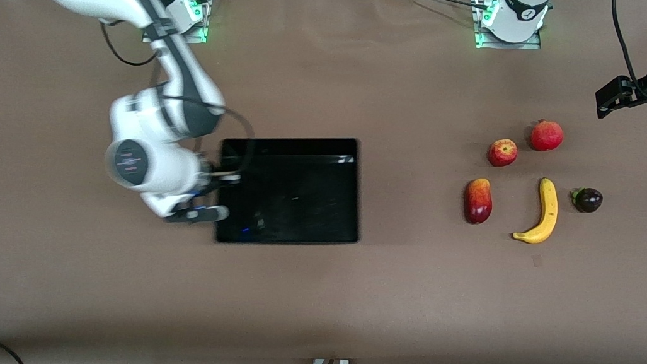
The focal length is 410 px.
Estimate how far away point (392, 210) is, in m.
1.088
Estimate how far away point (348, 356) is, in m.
0.963
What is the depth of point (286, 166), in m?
1.048
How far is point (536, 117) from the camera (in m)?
1.169
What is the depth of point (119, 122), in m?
0.653
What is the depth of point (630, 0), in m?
1.313
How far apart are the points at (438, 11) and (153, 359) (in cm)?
125.2
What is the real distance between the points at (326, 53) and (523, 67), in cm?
59.3
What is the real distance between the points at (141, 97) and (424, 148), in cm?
73.6
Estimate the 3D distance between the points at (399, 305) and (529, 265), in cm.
34.7
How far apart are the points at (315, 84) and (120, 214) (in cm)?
64.3
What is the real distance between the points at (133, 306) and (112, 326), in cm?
6.4
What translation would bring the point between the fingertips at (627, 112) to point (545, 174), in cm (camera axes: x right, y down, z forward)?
7.3, 9.6, 42.3
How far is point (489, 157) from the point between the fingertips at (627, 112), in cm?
44.4
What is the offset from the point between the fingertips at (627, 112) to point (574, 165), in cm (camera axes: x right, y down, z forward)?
15.9, 7.2, 43.3
